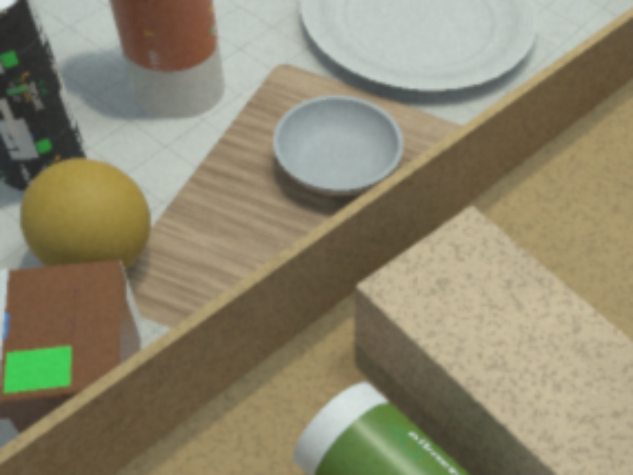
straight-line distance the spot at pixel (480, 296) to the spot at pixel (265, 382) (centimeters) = 12.7
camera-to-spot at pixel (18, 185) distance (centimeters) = 56.3
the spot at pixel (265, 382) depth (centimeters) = 48.2
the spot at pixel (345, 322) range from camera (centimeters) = 50.5
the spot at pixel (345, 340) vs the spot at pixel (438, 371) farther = spot at pixel (345, 340)
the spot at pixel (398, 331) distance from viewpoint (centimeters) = 44.1
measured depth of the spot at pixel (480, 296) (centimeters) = 44.7
